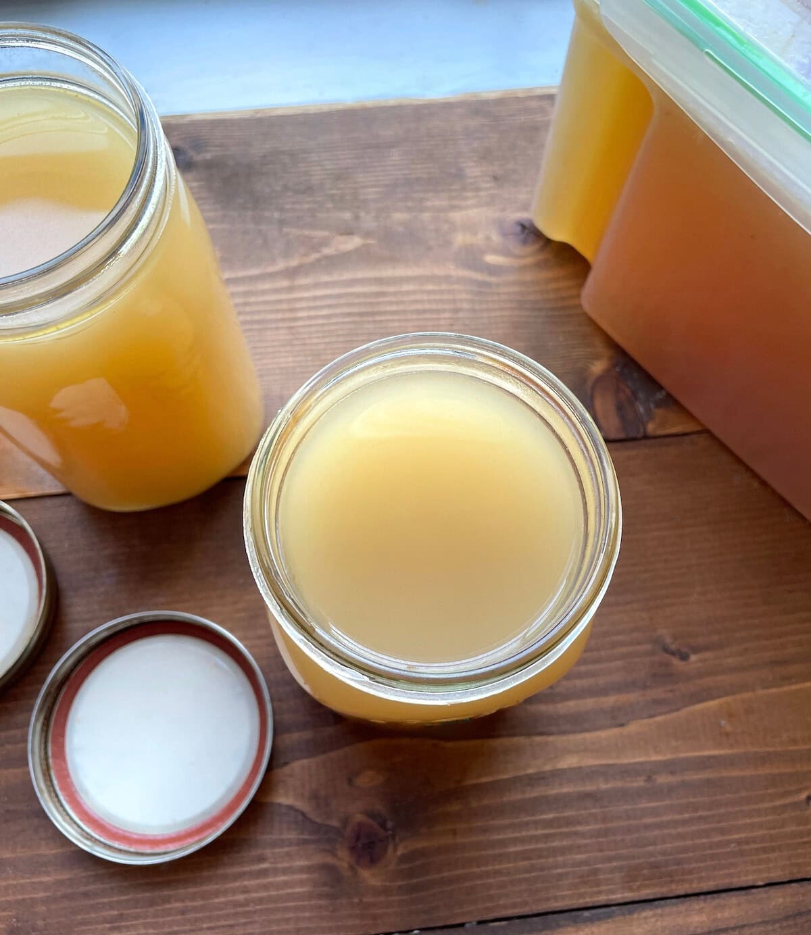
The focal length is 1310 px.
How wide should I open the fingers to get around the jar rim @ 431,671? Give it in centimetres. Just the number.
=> 9
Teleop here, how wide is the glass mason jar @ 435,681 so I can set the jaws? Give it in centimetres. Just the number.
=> 9
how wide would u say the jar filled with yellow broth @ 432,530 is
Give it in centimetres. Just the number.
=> 10
